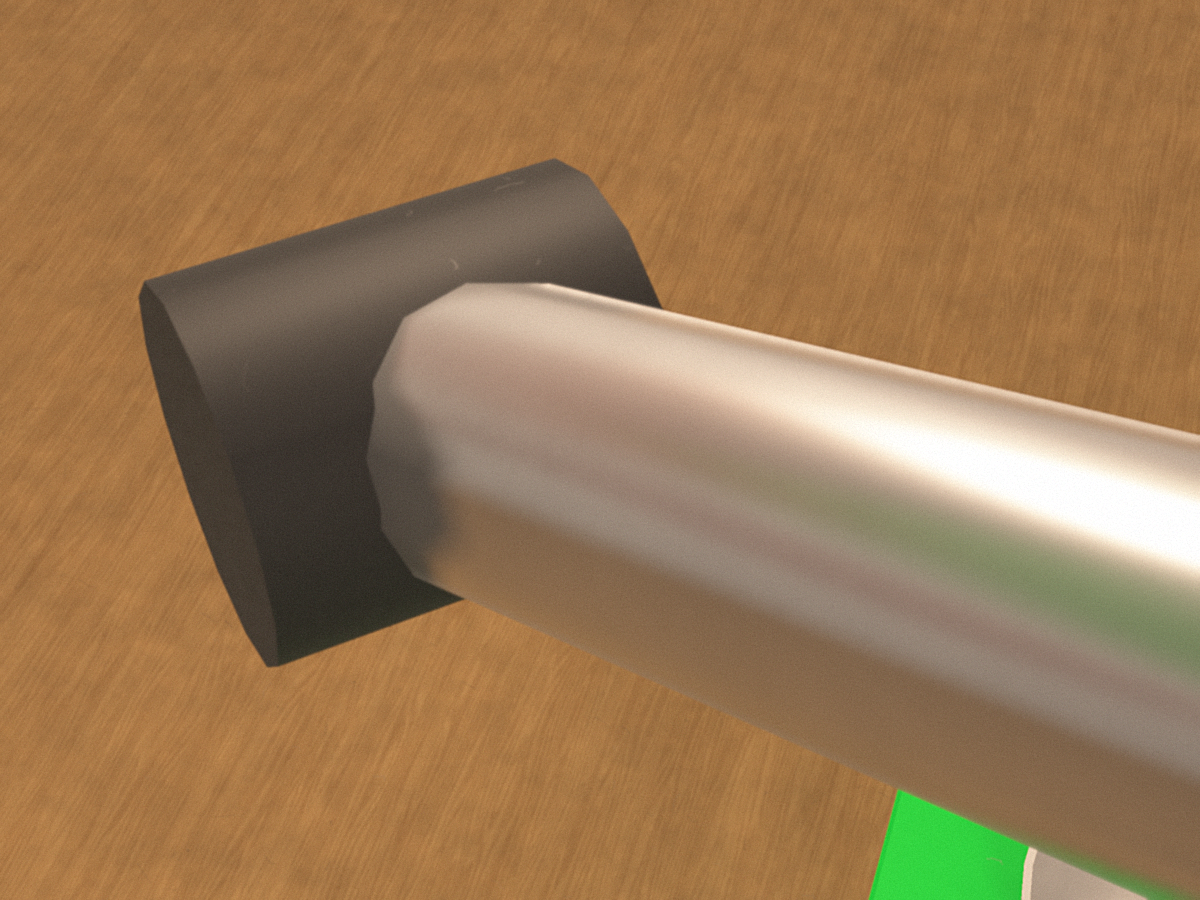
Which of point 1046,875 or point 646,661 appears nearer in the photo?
point 646,661

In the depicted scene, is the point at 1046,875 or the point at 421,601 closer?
the point at 421,601

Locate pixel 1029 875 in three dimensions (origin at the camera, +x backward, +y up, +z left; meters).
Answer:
(-0.751, -0.152, -0.153)

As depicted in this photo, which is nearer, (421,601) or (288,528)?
(288,528)

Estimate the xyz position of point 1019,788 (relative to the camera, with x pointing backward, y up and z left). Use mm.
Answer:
(-278, -45, -56)

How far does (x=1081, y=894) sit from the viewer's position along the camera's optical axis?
2.622 ft

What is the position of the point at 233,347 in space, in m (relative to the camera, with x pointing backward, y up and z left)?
(-0.389, 0.019, 0.068)

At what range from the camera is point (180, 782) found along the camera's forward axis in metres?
1.787

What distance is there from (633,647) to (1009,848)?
53.5 centimetres

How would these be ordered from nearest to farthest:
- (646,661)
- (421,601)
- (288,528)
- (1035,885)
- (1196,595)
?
1. (1196,595)
2. (646,661)
3. (288,528)
4. (421,601)
5. (1035,885)

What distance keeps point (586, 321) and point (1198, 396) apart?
6.011ft

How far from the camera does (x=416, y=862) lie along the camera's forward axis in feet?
5.689

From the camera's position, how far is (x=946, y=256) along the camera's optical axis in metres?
2.241

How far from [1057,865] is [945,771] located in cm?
52.5

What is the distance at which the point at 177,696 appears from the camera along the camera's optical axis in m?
1.847

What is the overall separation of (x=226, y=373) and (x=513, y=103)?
2.066m

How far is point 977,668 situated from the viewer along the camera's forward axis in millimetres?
278

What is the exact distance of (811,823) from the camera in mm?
1761

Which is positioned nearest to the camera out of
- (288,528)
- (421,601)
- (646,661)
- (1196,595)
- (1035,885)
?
(1196,595)

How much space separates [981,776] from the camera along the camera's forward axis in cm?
28.3

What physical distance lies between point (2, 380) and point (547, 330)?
1837 millimetres

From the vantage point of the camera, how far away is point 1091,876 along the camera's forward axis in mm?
803

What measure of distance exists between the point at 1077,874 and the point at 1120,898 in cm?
2.5
